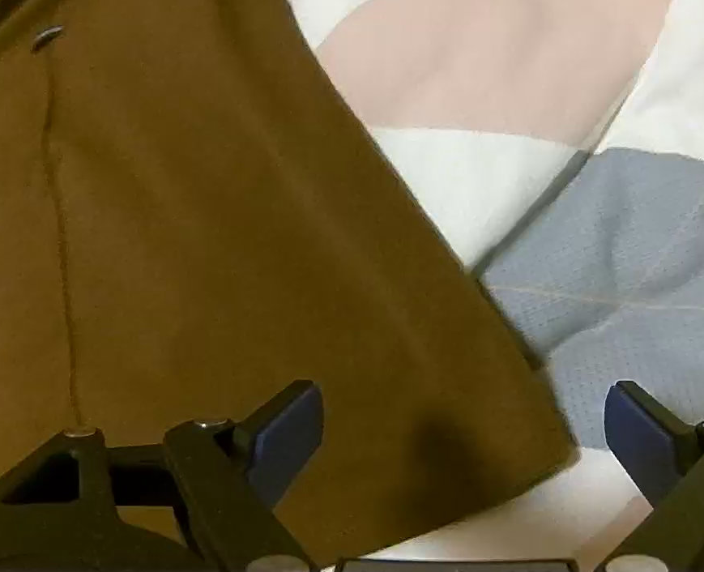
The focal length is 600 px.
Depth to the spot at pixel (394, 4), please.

approx. 0.270 m

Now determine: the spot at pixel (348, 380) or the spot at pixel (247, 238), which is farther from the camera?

the spot at pixel (247, 238)

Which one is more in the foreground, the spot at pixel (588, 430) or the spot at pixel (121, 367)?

the spot at pixel (588, 430)

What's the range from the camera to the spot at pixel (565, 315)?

approx. 0.212 m

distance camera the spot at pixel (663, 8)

approx. 0.210 m

